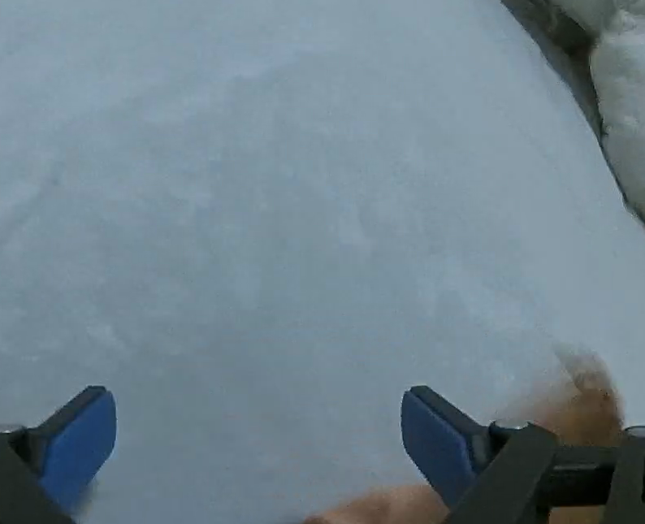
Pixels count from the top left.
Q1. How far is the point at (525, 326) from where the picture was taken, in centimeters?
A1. 35.7

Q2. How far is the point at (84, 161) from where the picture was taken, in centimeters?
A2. 25.0

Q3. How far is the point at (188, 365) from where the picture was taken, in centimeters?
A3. 21.8

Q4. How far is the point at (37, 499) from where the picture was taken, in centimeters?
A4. 7.2

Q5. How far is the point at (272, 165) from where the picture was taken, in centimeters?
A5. 31.8

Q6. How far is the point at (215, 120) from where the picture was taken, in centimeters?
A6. 31.8

